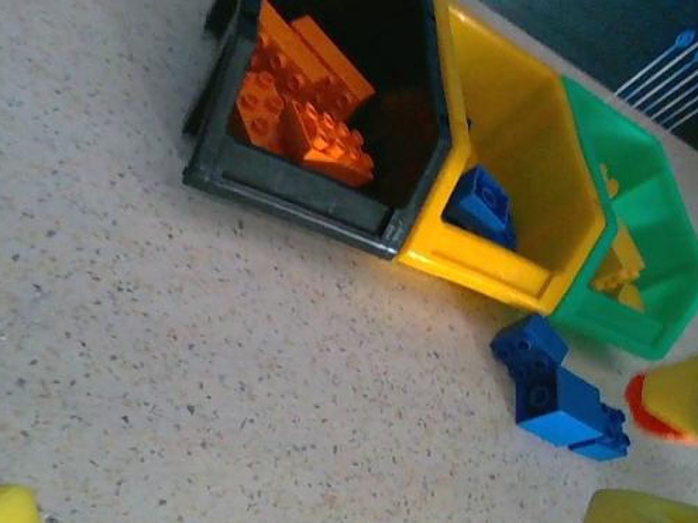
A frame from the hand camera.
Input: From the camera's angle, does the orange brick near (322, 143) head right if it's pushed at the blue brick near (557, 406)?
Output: yes
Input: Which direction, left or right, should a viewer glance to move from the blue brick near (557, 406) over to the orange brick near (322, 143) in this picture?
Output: left
